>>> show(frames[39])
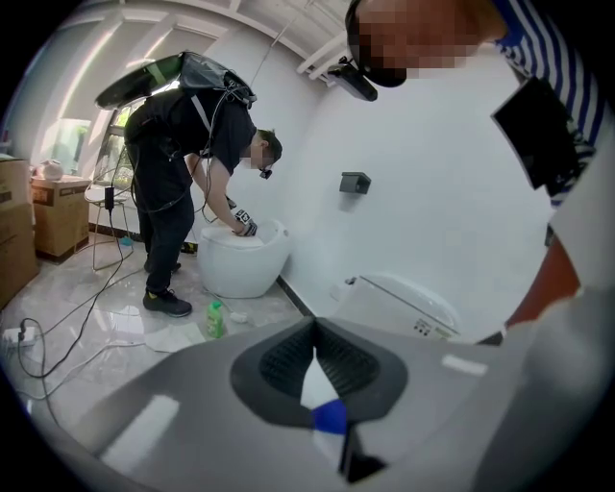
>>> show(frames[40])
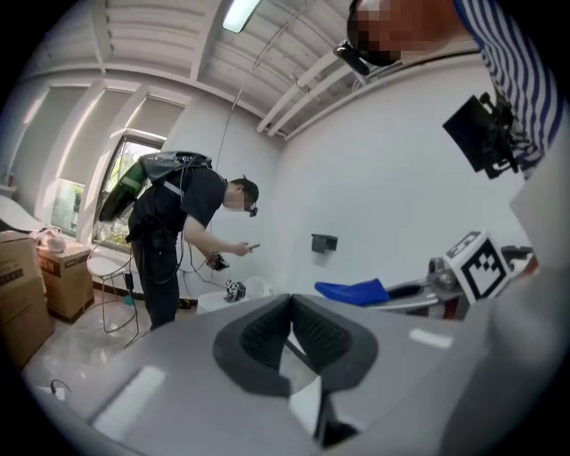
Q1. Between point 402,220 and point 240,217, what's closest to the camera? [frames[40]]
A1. point 402,220

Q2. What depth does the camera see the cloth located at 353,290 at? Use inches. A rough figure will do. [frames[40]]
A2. 6

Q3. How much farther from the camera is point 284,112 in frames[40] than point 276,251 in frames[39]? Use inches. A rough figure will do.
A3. 26

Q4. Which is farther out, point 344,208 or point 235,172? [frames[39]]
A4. point 235,172

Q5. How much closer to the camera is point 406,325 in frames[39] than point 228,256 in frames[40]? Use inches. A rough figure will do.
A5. 49

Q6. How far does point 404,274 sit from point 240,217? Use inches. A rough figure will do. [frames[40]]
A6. 68

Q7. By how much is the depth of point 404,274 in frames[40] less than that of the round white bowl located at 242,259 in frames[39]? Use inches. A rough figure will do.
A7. 13

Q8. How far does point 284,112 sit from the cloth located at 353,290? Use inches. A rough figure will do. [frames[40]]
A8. 95

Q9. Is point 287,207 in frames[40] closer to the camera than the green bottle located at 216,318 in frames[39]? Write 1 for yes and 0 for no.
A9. 0

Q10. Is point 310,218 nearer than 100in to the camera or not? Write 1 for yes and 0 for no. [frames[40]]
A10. 1

